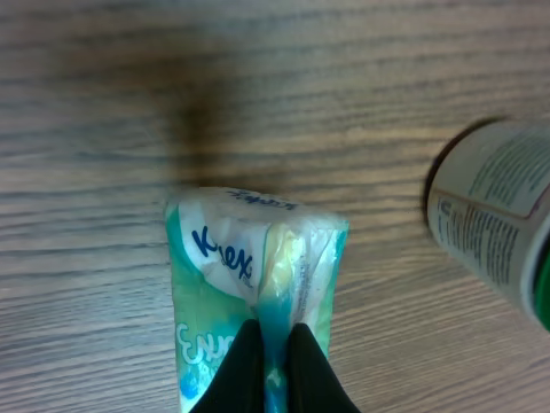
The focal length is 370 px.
1. depth from camera for the green-capped bottle at <544, 252>
Reply in plain English.
Seen from the camera, the green-capped bottle at <544, 252> lies at a depth of 4.3 in.
2. Estimate the camera's range to pixel <41, 298>. Reply in plain English.
The distance between the camera and pixel <41, 298> comes out to 5.6 in.
3. What distance is there between the green-capped bottle at <544, 252> and the soft tissue pack at <253, 270>? Reply in plain English.
Taking depth into account, the green-capped bottle at <544, 252> and the soft tissue pack at <253, 270> are 3.5 in apart.
4. Depth of the soft tissue pack at <253, 270> from the viewer? Reply in plain English.
Seen from the camera, the soft tissue pack at <253, 270> lies at a depth of 3.5 in.
5. What distance separates pixel <531, 55> from the camera? Reply in plain English.
From where the picture was taken, pixel <531, 55> is about 5.9 in away.
6. Say the depth of pixel <392, 70>. Reply in plain English.
From the viewpoint of this photo, pixel <392, 70> is 5.5 in away.
7. Does pixel <57, 31> fall at a range of less than 6 in from the camera? Answer yes or no.
Yes.
